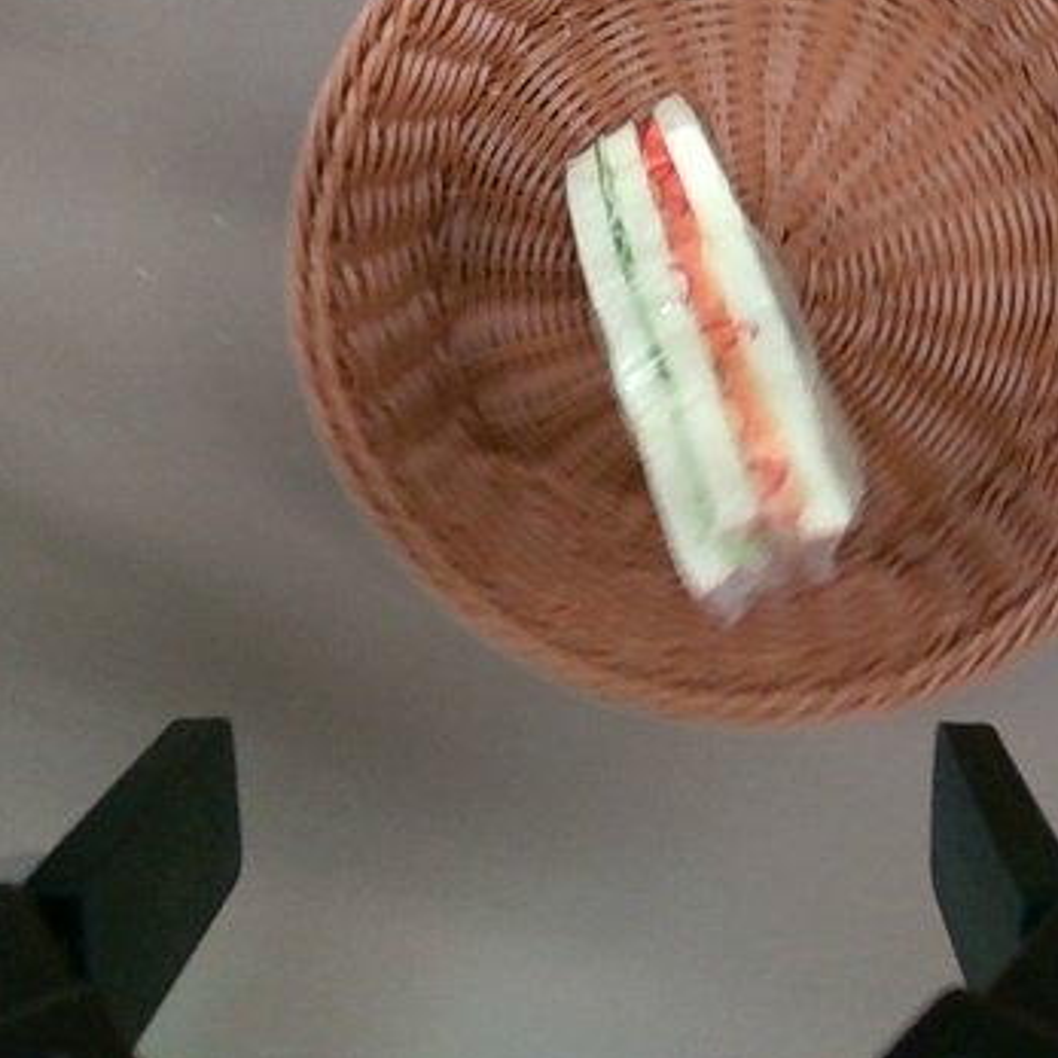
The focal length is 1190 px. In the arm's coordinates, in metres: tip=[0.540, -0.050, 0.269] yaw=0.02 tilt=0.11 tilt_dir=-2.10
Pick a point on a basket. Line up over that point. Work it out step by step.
Basket: pixel (949, 83)
Where the gripper would land: (669, 393)
Offset right in the picture ~ 0.087 m
Offset up in the picture ~ 0.079 m
Picture right, in the arm's axes = (cos(yaw), sin(yaw)) = (cos(0.02), sin(0.02)) = (1.000, 0.020)
Picture up, in the arm's axes = (-sin(yaw), cos(yaw)) = (-0.020, 1.000)
Move = offset right * picture right + offset up * picture up = 0.087 * (1.000, 0.020) + 0.079 * (-0.020, 1.000) = (0.085, 0.081) m
Target = tip + move = (0.540, -0.050) + (0.085, 0.081) = (0.625, 0.031) m
Length of the move = sqrt(0.085**2 + 0.081**2) = 0.117 m
Lined up before the move (within 0.02 m)? 0.117 >= 0.02, so no
